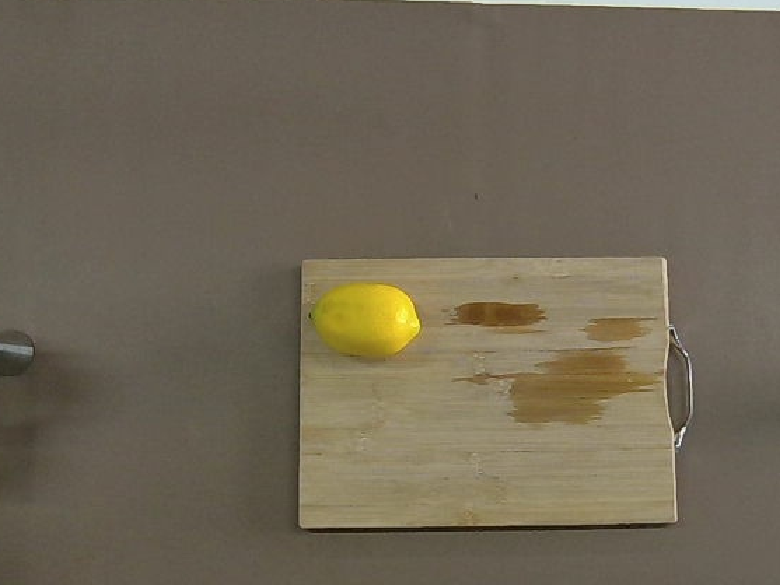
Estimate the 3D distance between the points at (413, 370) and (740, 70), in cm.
43.1
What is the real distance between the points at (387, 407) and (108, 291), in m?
0.28
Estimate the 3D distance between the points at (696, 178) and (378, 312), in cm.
33.7
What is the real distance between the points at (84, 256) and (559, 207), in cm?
44.4
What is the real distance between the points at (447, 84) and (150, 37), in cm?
29.0
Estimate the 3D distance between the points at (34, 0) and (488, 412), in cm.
59.3
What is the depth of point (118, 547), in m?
0.85
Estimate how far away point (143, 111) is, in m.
0.91
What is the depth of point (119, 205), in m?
0.89
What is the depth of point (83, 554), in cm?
85.0
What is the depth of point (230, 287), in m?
0.89
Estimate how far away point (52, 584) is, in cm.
84.6
